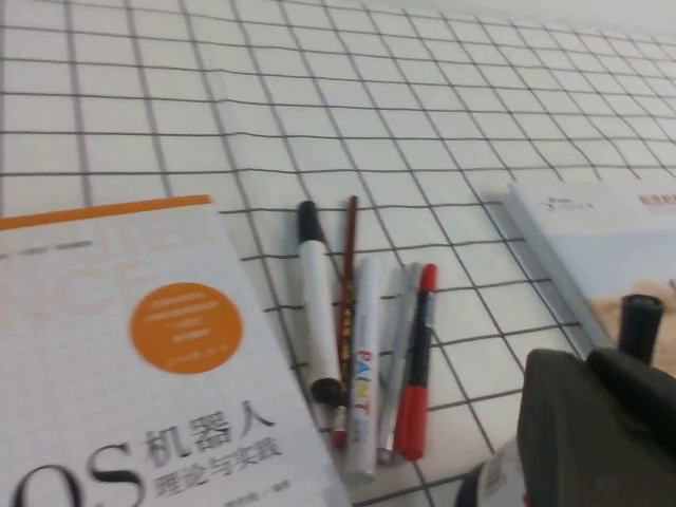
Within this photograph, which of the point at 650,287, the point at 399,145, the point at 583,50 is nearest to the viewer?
the point at 650,287

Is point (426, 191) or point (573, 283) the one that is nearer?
point (573, 283)

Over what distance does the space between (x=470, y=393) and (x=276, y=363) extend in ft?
0.434

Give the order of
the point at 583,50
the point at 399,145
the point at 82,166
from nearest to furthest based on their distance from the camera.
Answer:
the point at 82,166, the point at 399,145, the point at 583,50

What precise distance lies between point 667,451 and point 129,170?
387 mm

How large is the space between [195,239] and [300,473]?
0.135m

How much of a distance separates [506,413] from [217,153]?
258 mm

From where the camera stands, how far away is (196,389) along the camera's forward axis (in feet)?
0.909

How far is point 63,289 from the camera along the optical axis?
0.293 meters

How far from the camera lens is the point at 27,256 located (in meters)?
0.299

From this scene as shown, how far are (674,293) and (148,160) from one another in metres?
0.382

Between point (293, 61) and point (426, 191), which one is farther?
point (293, 61)

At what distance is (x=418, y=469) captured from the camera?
33.0 centimetres

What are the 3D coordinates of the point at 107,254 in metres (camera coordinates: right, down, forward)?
(-0.109, -0.004, 0.313)

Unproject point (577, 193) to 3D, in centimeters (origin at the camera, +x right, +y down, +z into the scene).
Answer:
(19.6, -5.4, 51.4)

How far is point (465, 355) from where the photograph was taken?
0.390 meters

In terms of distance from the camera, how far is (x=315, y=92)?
0.541 meters

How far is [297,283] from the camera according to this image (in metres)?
0.390

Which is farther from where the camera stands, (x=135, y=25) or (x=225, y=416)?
(x=135, y=25)

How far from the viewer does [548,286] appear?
0.454 m

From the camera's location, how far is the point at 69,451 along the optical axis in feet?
0.804

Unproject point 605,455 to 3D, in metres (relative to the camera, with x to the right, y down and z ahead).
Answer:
(0.034, 0.024, 0.080)

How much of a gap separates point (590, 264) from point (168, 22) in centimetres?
39.4
